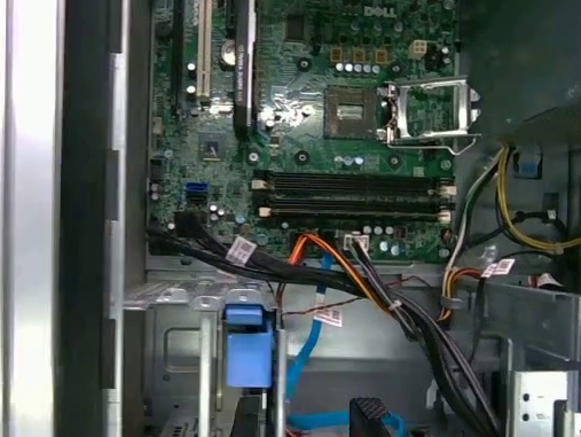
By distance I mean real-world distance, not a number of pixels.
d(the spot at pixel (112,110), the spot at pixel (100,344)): 11 centimetres
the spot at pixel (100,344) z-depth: 20 centimetres
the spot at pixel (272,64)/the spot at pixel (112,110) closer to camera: the spot at pixel (112,110)
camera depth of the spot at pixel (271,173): 36 centimetres
